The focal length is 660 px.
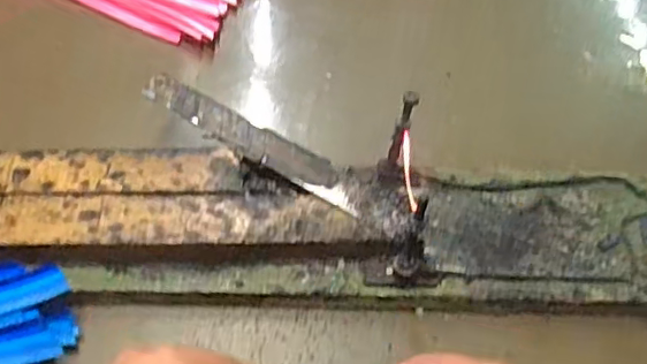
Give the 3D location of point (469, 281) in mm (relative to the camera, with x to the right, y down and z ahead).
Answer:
(95, 67, 430)

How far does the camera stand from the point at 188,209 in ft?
1.380

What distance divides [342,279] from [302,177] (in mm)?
72

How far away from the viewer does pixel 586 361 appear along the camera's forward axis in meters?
0.419

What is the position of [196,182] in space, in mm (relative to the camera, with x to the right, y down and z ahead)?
(-84, 2, 431)

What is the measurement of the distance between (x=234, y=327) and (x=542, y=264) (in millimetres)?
209

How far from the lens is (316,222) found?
0.420 metres

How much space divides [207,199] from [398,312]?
0.478 feet

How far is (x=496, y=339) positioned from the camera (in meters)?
0.418

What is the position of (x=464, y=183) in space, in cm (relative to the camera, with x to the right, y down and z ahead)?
(10.1, 0.3, 48.0)

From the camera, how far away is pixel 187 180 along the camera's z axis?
0.431 meters

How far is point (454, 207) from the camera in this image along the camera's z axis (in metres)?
0.467

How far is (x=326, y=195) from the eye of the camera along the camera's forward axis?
16.98 inches

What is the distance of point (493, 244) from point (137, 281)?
0.238 meters

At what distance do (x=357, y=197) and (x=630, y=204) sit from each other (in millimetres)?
202

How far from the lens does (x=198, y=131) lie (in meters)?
0.455

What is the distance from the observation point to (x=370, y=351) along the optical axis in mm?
414
